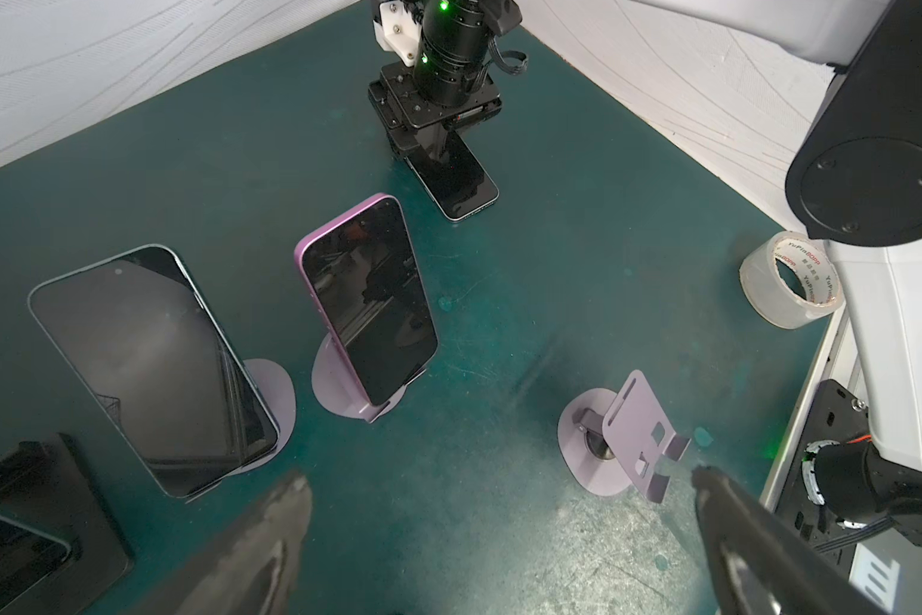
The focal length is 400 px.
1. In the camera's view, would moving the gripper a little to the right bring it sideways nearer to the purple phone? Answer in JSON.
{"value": "no"}
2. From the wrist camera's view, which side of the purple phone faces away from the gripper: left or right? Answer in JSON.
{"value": "left"}
